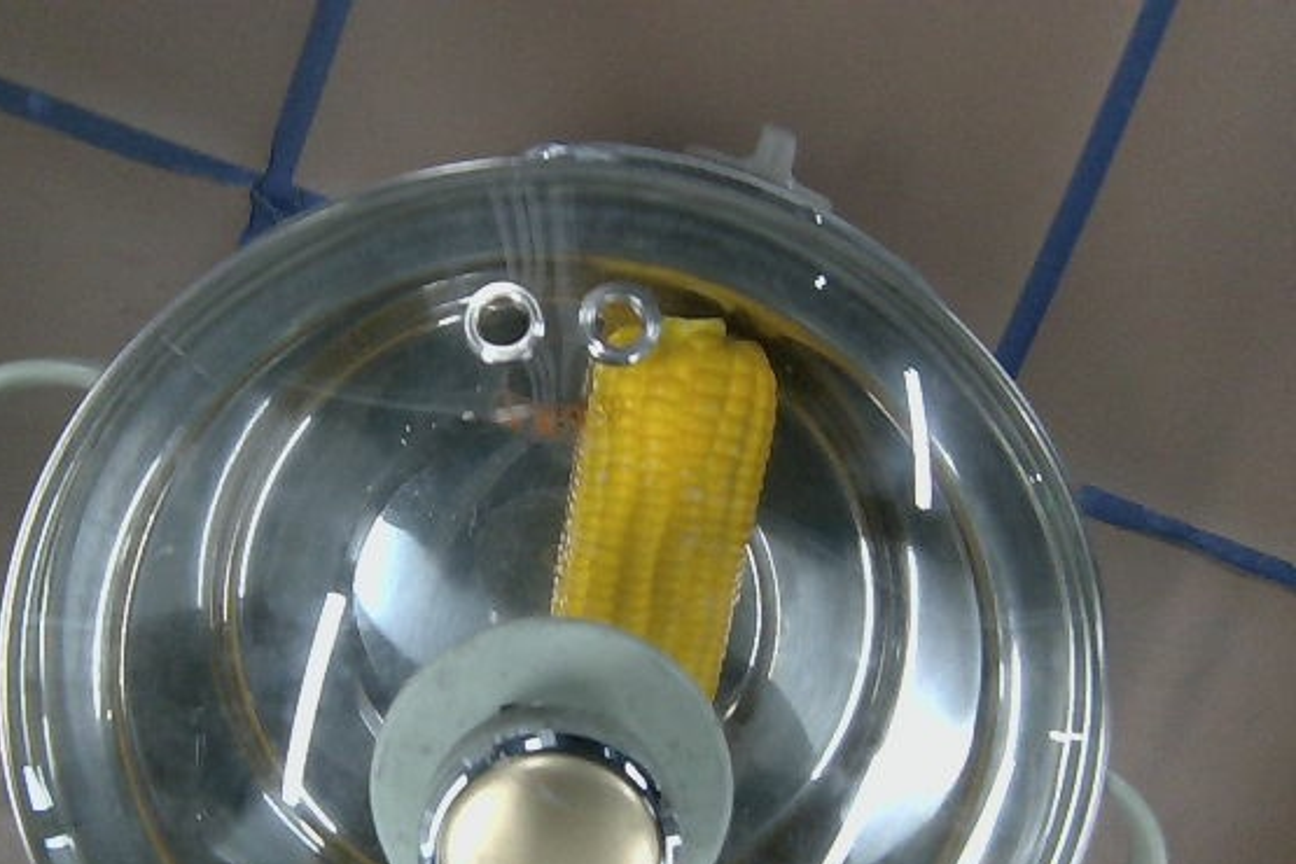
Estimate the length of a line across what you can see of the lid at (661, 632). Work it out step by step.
Physical size ≈ 23.5 cm
Edge pixels: (3, 632), (1098, 632)
Size in the image = 1098 - 3 = 1095 px
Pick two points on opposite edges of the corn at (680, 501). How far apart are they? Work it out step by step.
Physical size ≈ 4.7 cm
Edge pixels: (573, 481), (754, 516)
Size in the image = √((754 - 573)² + (516 - 481)²) = 184 px
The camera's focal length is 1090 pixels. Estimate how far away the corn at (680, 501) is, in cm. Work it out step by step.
Depth = focal length × physical size / size in the image = 1090 × 4.7 / 184 = 27.8 cm
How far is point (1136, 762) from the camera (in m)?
0.381
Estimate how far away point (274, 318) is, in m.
0.228
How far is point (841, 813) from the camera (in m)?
0.305
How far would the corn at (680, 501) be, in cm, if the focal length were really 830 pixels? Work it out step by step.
Depth = focal length × physical size / size in the image = 830 × 4.7 / 184 = 21.2 cm
